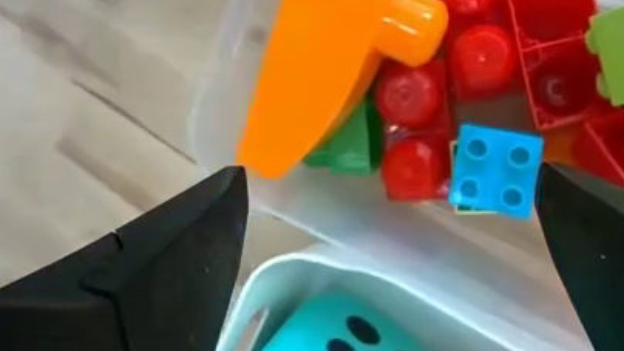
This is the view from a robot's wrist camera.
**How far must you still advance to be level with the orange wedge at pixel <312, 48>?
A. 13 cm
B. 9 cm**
B

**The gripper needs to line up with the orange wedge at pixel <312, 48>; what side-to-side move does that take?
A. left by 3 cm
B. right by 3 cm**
A

